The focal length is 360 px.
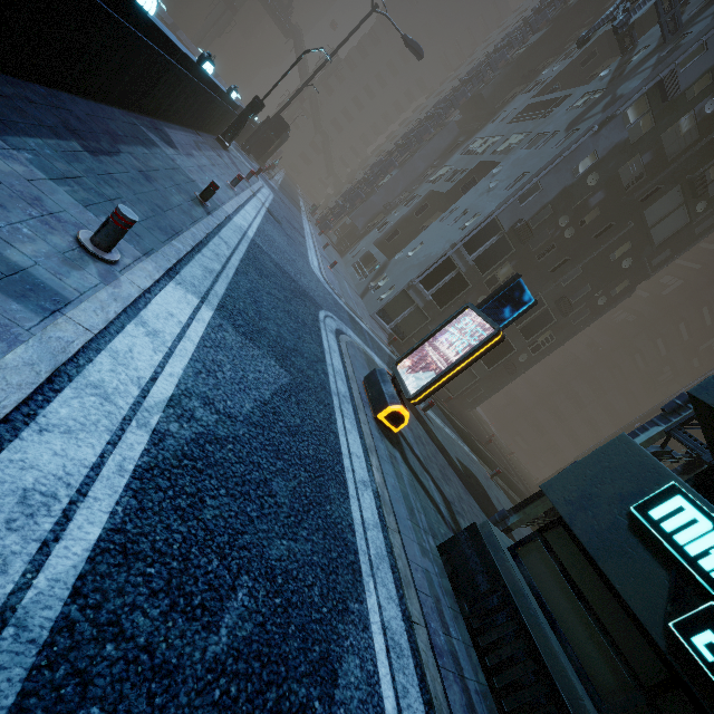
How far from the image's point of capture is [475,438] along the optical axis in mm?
22109

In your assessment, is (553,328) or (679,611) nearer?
(679,611)

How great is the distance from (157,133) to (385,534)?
11694 millimetres

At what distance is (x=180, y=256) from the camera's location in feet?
19.0

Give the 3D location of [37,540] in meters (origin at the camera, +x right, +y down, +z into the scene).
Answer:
(-1.77, 1.02, 1.98)

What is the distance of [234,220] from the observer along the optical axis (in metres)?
10.5

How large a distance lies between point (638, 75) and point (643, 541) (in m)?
23.1

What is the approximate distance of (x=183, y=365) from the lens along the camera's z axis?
403cm

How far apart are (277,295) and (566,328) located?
2333 cm

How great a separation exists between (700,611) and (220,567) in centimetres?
485

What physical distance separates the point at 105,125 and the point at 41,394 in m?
7.22

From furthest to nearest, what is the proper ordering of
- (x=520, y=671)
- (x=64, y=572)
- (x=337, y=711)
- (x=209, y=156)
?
1. (x=209, y=156)
2. (x=520, y=671)
3. (x=337, y=711)
4. (x=64, y=572)

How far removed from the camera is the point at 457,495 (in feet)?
31.3

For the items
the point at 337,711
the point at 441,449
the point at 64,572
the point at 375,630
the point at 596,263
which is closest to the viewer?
the point at 64,572

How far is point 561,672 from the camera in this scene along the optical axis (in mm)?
4211

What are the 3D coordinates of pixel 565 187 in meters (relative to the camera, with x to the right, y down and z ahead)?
(10.98, -8.92, 18.84)

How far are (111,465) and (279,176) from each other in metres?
43.2

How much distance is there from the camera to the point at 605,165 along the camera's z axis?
733 inches

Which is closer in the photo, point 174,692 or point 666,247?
point 174,692

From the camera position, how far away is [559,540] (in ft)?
17.6

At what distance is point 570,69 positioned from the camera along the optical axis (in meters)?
25.4

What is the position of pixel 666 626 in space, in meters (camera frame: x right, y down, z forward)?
(3.35, 2.92, 3.87)

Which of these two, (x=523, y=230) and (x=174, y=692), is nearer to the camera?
(x=174, y=692)
